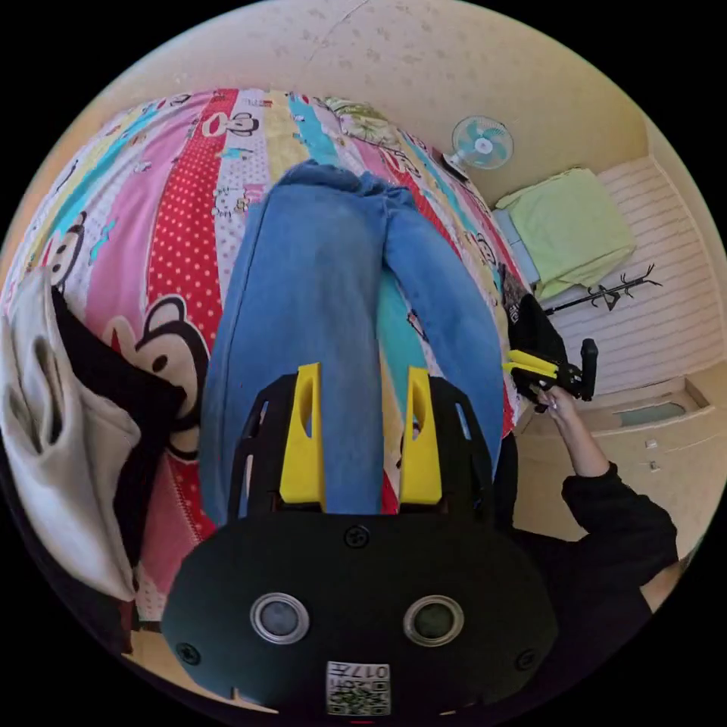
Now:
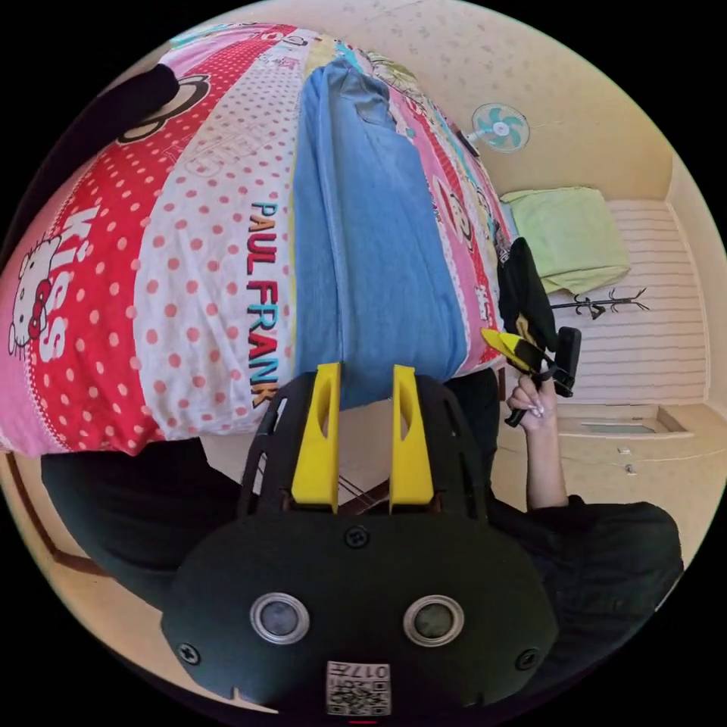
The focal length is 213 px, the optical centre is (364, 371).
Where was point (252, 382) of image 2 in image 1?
hidden
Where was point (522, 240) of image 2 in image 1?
[527, 294]
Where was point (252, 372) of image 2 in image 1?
hidden
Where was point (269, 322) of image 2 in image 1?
hidden
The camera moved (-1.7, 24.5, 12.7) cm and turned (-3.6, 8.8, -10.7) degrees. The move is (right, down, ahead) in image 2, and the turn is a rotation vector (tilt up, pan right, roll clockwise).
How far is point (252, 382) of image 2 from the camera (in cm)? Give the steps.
Match in image 1: hidden, so can't triangulate
Estimated depth ≈ 14.1 cm
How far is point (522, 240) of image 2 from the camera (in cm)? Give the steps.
Match in image 1: (527, 294)
Lens distortion: too large to triangulate
Estimated depth ≈ 52.0 cm
